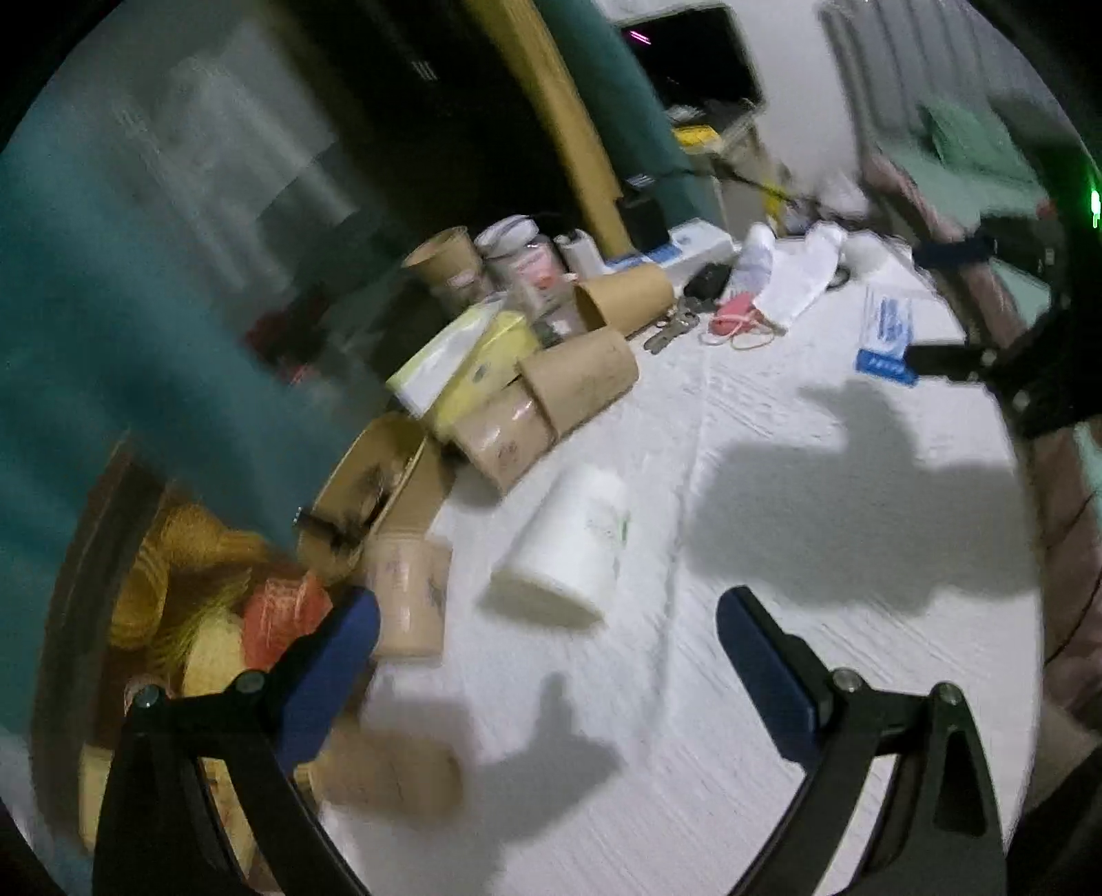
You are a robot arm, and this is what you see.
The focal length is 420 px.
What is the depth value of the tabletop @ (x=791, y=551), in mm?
220 millimeters
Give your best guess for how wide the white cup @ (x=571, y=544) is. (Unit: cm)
6.0 centimeters
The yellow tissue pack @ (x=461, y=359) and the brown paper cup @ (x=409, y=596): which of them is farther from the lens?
The yellow tissue pack
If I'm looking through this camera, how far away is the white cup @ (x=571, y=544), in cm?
22.4 centimeters
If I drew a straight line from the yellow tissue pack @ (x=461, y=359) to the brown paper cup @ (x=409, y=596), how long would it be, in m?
0.194 meters
